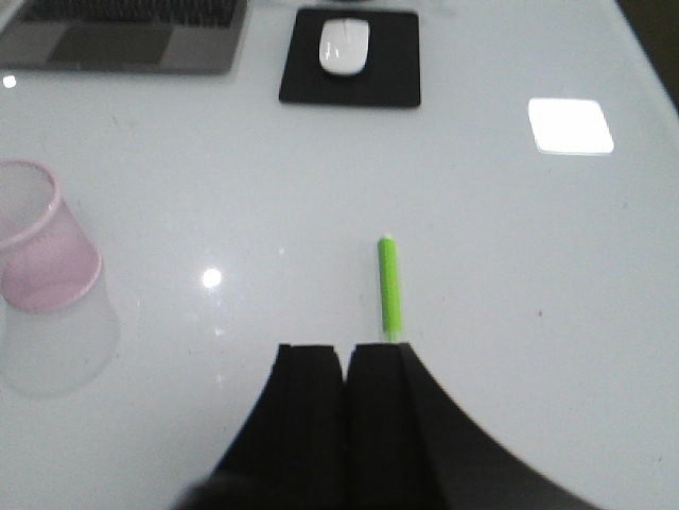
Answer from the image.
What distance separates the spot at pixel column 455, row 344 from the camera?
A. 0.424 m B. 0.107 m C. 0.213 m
A.
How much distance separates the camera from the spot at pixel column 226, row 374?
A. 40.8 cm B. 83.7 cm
A.
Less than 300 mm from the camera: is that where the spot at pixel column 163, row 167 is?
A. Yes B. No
B.
